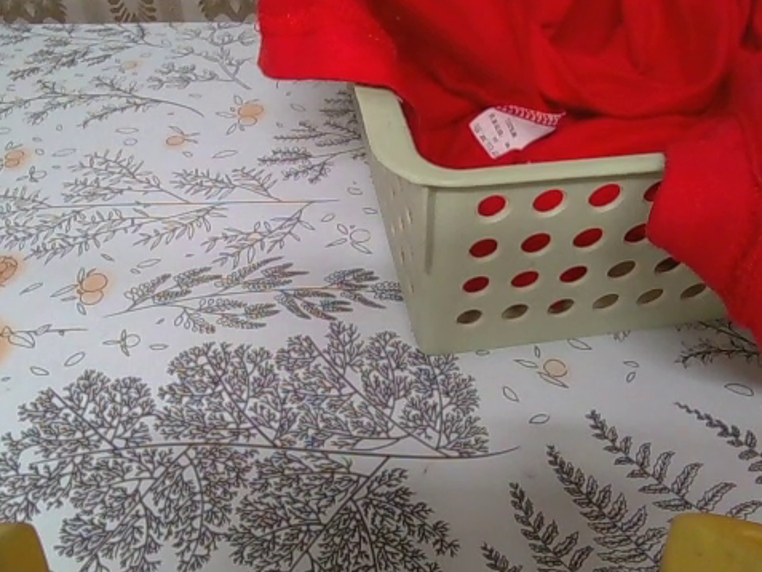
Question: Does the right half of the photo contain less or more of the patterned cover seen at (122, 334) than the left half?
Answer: less

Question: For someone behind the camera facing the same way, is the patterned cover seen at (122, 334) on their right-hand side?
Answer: no

